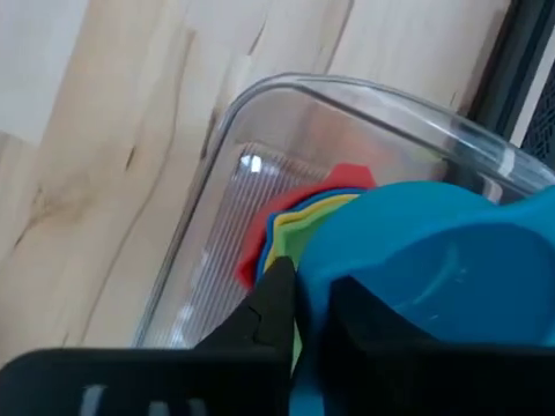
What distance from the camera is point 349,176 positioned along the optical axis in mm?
169

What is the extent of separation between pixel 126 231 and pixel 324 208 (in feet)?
0.369

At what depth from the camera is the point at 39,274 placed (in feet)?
0.627

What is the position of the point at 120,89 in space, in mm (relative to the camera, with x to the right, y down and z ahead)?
(-83, -63, 194)

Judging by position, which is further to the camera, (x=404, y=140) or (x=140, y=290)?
(x=404, y=140)

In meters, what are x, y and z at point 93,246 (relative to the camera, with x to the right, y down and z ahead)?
(-0.099, 0.021, 0.196)

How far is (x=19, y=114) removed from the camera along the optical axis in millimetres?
183

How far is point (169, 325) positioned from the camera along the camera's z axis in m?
0.210

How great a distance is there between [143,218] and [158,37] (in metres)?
0.097

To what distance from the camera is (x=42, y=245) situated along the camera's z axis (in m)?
0.190

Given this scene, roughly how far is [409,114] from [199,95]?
12.9cm

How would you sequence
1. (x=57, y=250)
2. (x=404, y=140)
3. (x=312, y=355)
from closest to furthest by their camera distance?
(x=312, y=355)
(x=57, y=250)
(x=404, y=140)

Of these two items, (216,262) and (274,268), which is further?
(216,262)

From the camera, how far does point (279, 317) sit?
0.070 meters

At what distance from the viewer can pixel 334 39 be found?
0.221 meters

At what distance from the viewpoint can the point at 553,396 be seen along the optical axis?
0.036m

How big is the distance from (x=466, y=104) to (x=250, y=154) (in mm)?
144

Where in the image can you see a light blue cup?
(451, 277)
